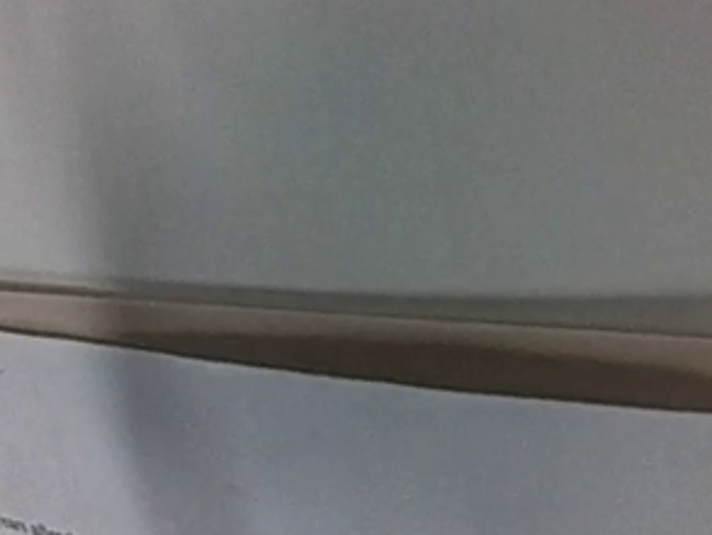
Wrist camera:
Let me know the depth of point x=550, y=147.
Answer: 76 mm.
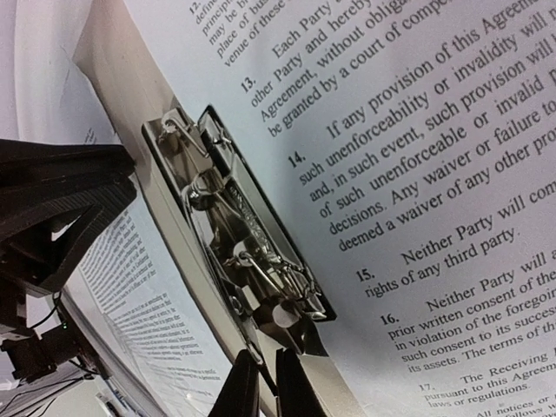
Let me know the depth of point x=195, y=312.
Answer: 128 mm.
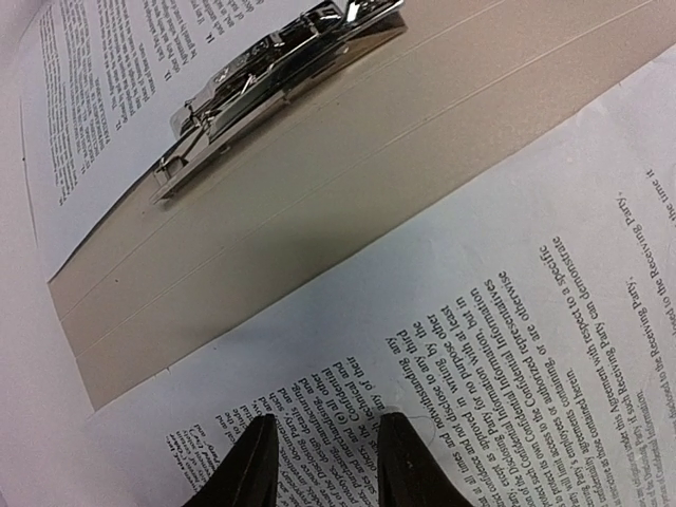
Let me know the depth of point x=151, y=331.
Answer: 123 mm.
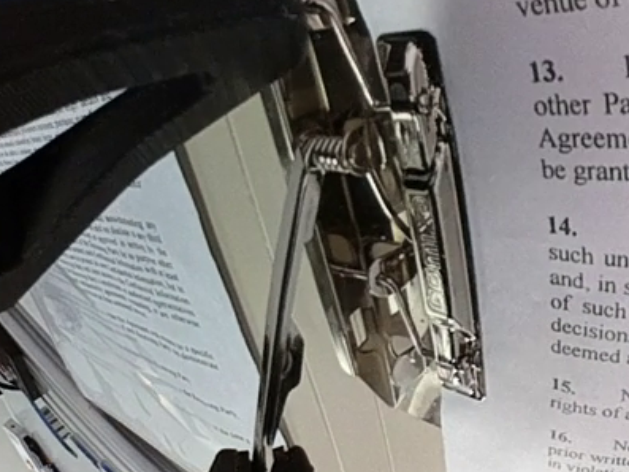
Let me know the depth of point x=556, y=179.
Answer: 73 mm.
